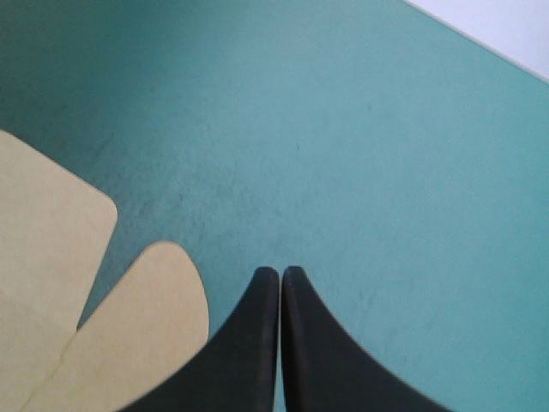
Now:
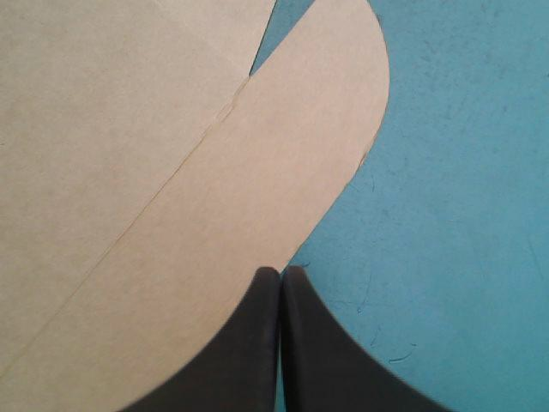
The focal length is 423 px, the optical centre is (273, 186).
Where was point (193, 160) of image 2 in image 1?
out of view
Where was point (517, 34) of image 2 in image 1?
[377, 324]
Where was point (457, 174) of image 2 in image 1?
out of view
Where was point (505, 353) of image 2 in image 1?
out of view
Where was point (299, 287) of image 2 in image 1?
on the gripper
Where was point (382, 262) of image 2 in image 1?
out of view
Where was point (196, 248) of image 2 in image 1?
out of view
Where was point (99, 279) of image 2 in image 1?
out of view
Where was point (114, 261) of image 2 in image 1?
out of view
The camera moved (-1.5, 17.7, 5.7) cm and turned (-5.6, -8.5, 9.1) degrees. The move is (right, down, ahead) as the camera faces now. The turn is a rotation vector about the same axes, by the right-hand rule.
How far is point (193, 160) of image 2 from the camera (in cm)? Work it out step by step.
In image 1: out of view, so can't triangulate
Depth by eye ≈ 29.1 cm
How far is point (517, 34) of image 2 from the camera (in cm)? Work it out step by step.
In image 1: (377, 324)
Lens distortion: small
Without the rotation = (377, 324) rotated by (5.6, 8.5, -9.1) degrees = (461, 262)
Disparity in y = 262 - 34 = 228 px
Pixels from centre = 262 - 186 = 76 px
Depth = (focal length · move down - pixels from centre · move ahead) / disparity = (423 · 17.7 - 76 · 5.7) / 228 = (7487.1 - 433.2) / 228 = 7053.9 / 228 = 30.9 cm
